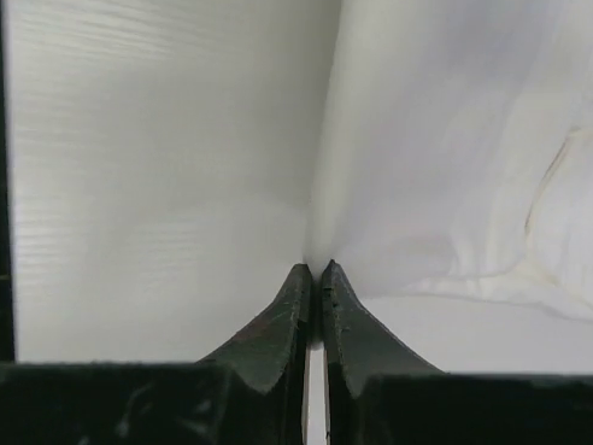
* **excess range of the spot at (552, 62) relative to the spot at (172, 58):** 5.2 cm
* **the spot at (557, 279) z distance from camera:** 31.2 cm
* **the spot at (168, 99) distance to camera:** 21.2 cm
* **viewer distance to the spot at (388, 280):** 27.1 cm
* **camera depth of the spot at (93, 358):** 23.6 cm
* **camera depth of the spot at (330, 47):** 22.7 cm
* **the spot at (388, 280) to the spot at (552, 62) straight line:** 15.9 cm
